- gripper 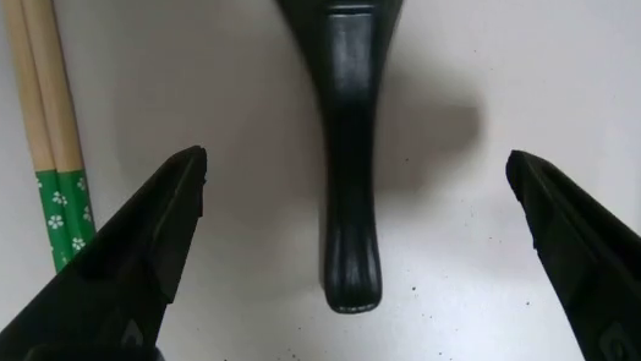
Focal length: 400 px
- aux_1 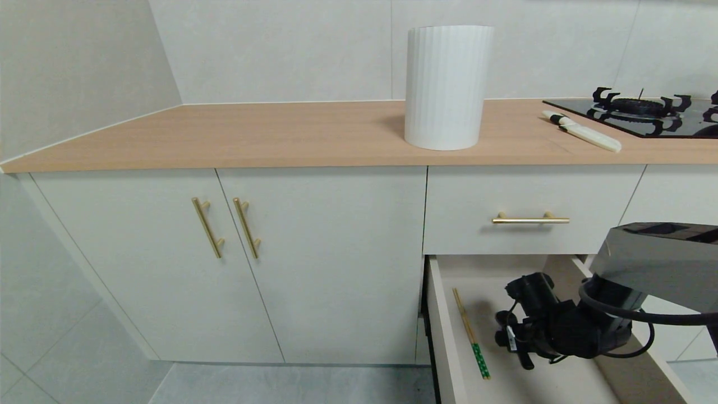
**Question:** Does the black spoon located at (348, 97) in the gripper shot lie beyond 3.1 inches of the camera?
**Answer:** Yes

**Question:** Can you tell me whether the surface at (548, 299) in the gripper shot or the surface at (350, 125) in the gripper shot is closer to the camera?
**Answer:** The surface at (350, 125) in the gripper shot

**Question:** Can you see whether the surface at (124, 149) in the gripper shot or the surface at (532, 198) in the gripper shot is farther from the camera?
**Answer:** The surface at (124, 149) in the gripper shot

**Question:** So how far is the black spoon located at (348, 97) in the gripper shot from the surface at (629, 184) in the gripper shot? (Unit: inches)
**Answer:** 5 inches

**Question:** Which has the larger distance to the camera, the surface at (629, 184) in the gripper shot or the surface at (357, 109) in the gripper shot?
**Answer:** The surface at (629, 184) in the gripper shot

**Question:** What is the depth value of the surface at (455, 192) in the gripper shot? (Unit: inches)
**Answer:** 6 inches

